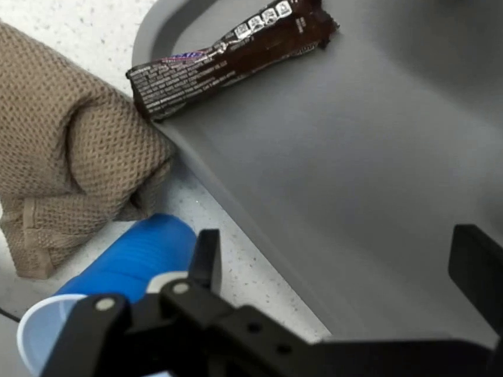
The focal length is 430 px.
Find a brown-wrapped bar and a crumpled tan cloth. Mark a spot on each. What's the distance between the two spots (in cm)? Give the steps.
Brown-wrapped bar: pixel (228, 50), depth ≈ 23.7 cm
Crumpled tan cloth: pixel (11, 107), depth ≈ 25.1 cm
Gap in the image plane ≈ 13.1 cm
Depth gap = 25.1 - 23.7 = 1.4 cm
Distance = √(gap in the image plane² + depth gap²) = √(13.1² + 1.4²) = 13.2 cm
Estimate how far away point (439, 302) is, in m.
0.33
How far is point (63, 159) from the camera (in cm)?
25.6
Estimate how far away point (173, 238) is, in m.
0.30
